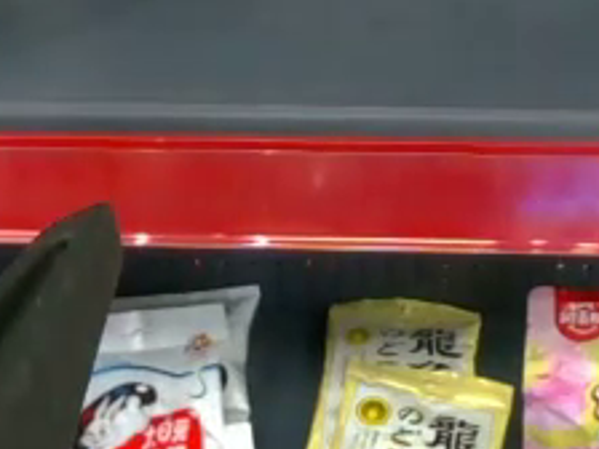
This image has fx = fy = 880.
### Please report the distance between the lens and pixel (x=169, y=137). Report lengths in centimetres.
31.5 cm

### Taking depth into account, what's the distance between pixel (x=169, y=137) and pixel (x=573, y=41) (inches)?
6.3 in

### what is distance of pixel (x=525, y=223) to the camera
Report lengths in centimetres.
30.5 cm

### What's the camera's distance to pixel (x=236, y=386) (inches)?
27.7 in

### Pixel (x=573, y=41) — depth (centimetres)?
34.0 cm

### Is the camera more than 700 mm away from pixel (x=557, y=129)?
no

